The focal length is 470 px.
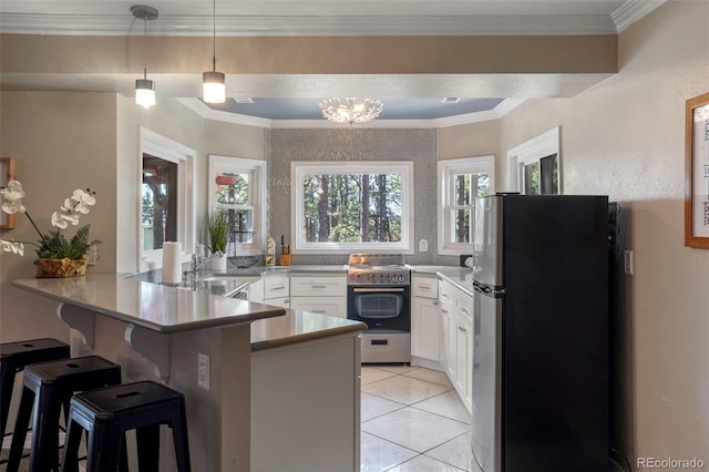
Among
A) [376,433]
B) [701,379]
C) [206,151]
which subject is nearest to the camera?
[701,379]

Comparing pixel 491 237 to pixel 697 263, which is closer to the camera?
pixel 697 263

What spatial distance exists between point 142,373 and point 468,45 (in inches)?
90.5

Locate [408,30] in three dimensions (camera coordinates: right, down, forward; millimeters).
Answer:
(284, -1086, 2498)

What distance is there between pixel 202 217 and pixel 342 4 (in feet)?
9.12

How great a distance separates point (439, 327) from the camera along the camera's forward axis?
443cm

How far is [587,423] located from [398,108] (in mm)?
3195

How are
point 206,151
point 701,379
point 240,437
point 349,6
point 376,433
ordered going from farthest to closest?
point 206,151, point 376,433, point 349,6, point 701,379, point 240,437

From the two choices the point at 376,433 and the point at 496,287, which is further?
the point at 376,433

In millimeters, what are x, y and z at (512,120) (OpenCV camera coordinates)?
(1435, -1052, 4297)

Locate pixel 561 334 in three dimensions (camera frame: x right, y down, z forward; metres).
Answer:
(1.06, 0.50, 2.43)

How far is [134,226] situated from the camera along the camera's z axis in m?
3.11

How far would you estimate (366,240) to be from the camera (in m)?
5.34

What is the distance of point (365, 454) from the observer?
284 cm

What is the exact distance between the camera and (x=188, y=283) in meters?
3.58

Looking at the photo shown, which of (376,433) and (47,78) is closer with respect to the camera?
(47,78)

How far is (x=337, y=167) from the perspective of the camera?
5.27 metres

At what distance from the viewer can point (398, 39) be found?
2508mm

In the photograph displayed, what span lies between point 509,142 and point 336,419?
3279 millimetres

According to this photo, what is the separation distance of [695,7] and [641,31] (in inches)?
14.5

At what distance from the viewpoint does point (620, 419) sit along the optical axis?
8.26ft

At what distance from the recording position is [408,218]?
5195 millimetres

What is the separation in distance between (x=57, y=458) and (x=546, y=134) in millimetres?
3460
